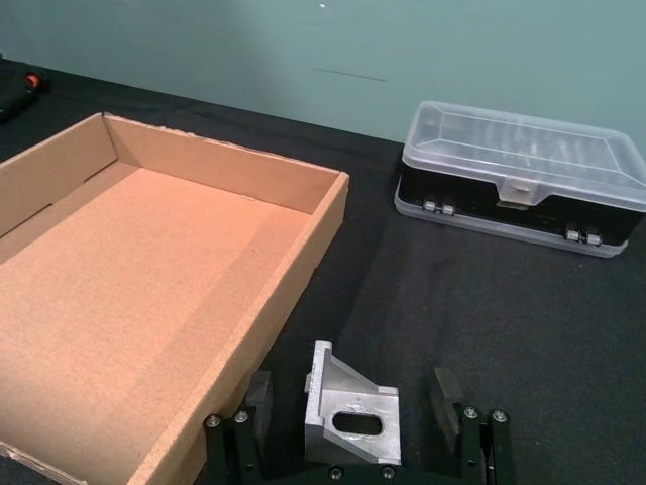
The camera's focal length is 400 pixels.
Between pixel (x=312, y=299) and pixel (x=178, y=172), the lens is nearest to pixel (x=312, y=299).
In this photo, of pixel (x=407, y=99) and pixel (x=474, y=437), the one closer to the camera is pixel (x=474, y=437).
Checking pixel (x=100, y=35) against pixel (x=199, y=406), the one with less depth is pixel (x=199, y=406).
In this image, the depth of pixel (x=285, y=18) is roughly 59.3 centimeters.
